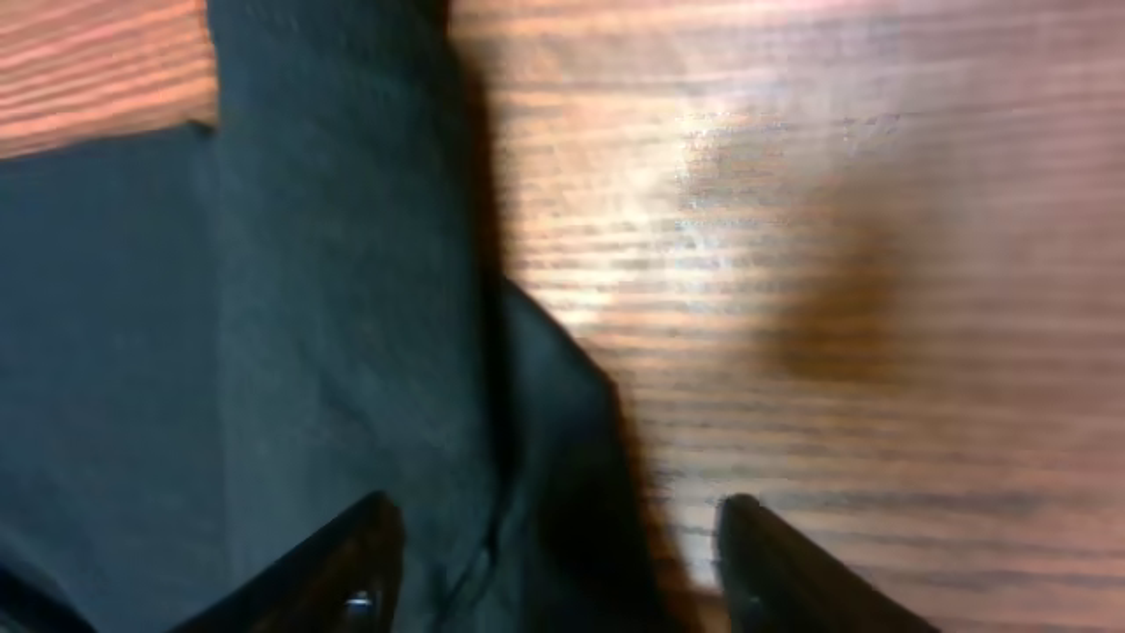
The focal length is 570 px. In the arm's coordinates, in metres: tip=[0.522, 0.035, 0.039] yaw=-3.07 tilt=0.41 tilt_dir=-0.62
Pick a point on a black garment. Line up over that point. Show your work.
Black garment: at (271, 361)
Spot straight below the gripper: (610, 438)
Error right in the image ≈ -0.084 m
Error up in the image ≈ 0.014 m
Image right, in the arm's axes = (cos(yaw), sin(yaw)) = (cos(-3.07), sin(-3.07)) = (-0.997, -0.072)
Image up, in the arm's axes = (-sin(yaw), cos(yaw)) = (0.072, -0.997)
Move = error right × image right + error up × image up = -0.084 × (-0.997, -0.072) + 0.014 × (0.072, -0.997) = (0.085, -0.008) m
Goal = tip + move = (0.522, 0.035) + (0.085, -0.008) = (0.607, 0.027) m
Length of the move = √(0.085² + (-0.008)²) = 0.085 m
Lined up before moving (within 0.02 m)? 0.085 ≥ 0.02, so no
